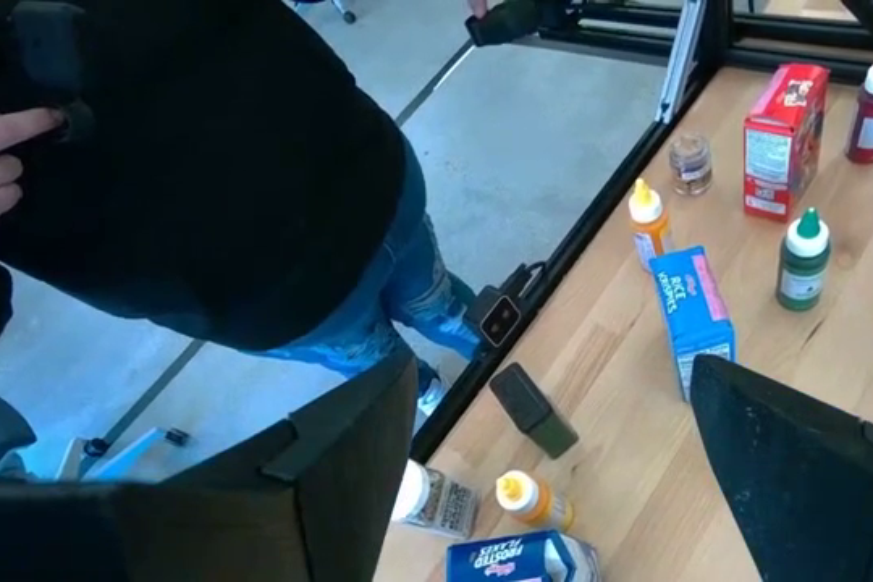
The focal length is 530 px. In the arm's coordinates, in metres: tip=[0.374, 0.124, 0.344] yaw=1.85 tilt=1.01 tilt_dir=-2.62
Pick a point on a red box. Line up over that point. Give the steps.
Red box: at (788, 113)
Where the gripper would land: (697, 574)
Error right in the picture ≈ 0.139 m
Error up in the picture ≈ 0.306 m
Picture right, in the arm's axes = (cos(yaw), sin(yaw)) = (cos(1.85), sin(1.85)) = (-0.276, 0.961)
Picture up, in the arm's axes = (-sin(yaw), cos(yaw)) = (-0.961, -0.276)
Move = error right × picture right + error up × picture up = 0.139 × (-0.276, 0.961) + 0.306 × (-0.961, -0.276) = (-0.332, 0.049) m
New position = tip + move = (0.374, 0.124) + (-0.332, 0.049) = (0.042, 0.173) m
Distance to move = √((-0.332)² + 0.049²) = 0.336 m
Already lined up (within 0.02 m)? 0.336 ≥ 0.02, so no
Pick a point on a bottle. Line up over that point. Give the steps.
Bottle: at (805, 251)
Where the gripper would land: (697, 574)
Error right in the picture ≈ 0.123 m
Error up in the picture ≈ 0.199 m
Picture right, in the arm's axes = (cos(yaw), sin(yaw)) = (cos(1.85), sin(1.85)) = (-0.276, 0.961)
Picture up, in the arm's axes = (-sin(yaw), cos(yaw)) = (-0.961, -0.276)
Move = error right × picture right + error up × picture up = 0.123 × (-0.276, 0.961) + 0.199 × (-0.961, -0.276) = (-0.225, 0.063) m
New position = tip + move = (0.374, 0.124) + (-0.225, 0.063) = (0.149, 0.187) m
Distance to move = √((-0.225)² + 0.063²) = 0.234 m
Already lined up (within 0.02 m)? 0.234 ≥ 0.02, so no
